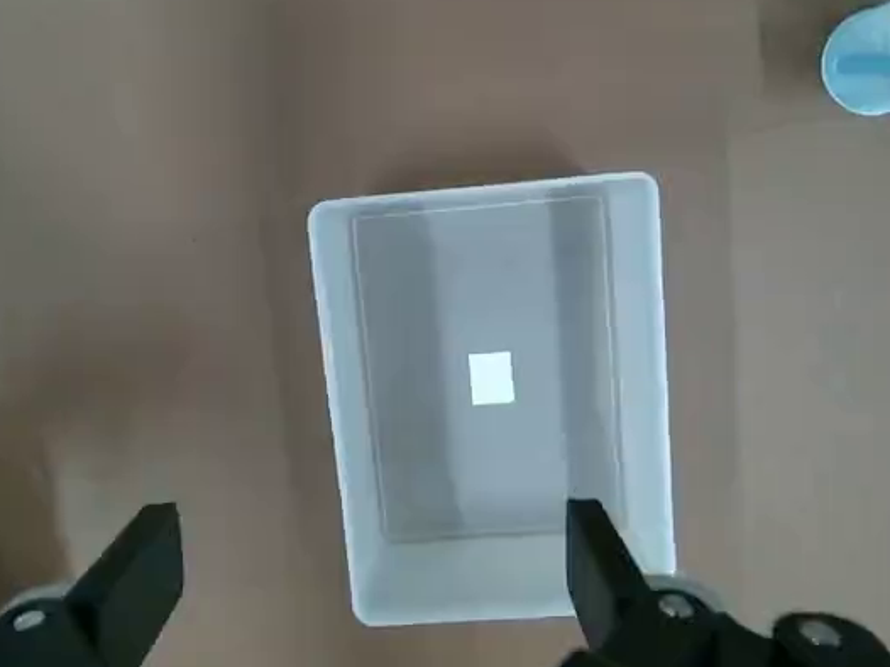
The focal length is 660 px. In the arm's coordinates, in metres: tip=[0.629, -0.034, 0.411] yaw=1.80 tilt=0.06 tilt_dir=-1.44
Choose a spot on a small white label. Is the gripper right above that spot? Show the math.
Small white label: pixel (489, 369)
Spot straight below the gripper: (436, 287)
Offset right in the picture ≈ 0.045 m
Offset up in the picture ≈ -0.072 m
Picture right, in the arm's axes = (cos(yaw), sin(yaw)) = (cos(1.80), sin(1.80)) = (-0.227, 0.974)
Picture up, in the arm's axes = (-sin(yaw), cos(yaw)) = (-0.974, -0.227)
Move = offset right × picture right + offset up × picture up = 0.045 × (-0.227, 0.974) + (-0.072) × (-0.974, -0.227) = (0.060, 0.060) m
Target = tip + move = (0.629, -0.034) + (0.060, 0.060) = (0.689, 0.026) m
Length of the move = √(0.060² + 0.060²) = 0.085 m
Lined up (within 0.02 m)? 0.085 ≥ 0.02, so no
